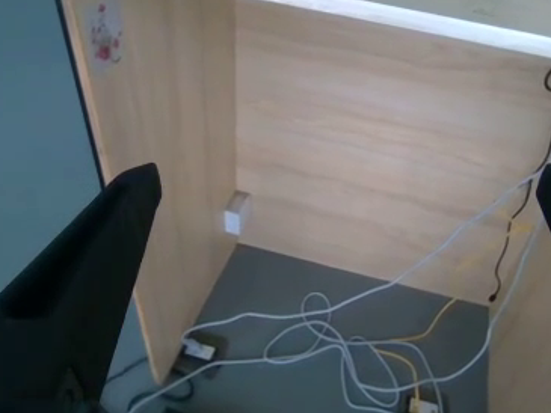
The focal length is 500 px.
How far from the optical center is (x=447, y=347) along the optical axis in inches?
46.04

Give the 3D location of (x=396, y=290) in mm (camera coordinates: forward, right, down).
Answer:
(1278, 316, 218)

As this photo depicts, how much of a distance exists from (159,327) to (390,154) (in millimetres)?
593

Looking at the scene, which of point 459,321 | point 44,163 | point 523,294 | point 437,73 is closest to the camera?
point 437,73

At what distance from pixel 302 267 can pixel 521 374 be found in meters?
0.592

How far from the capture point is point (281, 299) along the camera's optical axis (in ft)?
4.145

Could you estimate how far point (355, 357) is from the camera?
1159mm

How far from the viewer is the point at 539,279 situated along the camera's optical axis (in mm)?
936

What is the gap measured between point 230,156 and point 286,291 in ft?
1.273

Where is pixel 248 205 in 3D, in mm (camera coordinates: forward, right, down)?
(1249, -66, -3)

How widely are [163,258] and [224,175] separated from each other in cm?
28.0

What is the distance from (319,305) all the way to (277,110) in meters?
0.505

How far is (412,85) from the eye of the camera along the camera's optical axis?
92.6 cm

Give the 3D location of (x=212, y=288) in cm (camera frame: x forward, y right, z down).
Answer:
(128.3, -15.9, 20.9)

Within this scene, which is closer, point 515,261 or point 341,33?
point 341,33

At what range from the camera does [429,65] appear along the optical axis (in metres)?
0.892

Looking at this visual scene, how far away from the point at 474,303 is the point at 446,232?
0.242m

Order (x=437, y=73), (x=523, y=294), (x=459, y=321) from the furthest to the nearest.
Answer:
(x=459, y=321) > (x=523, y=294) > (x=437, y=73)

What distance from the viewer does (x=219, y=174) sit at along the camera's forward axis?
1096 mm

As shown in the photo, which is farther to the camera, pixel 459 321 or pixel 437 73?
pixel 459 321

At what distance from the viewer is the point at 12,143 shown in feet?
5.306

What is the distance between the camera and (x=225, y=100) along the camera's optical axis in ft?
3.330

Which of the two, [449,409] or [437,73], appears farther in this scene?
[449,409]
